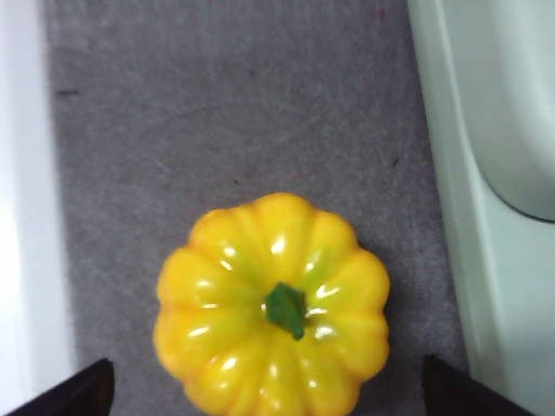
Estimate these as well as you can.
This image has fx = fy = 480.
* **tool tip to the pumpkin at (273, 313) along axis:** 26mm
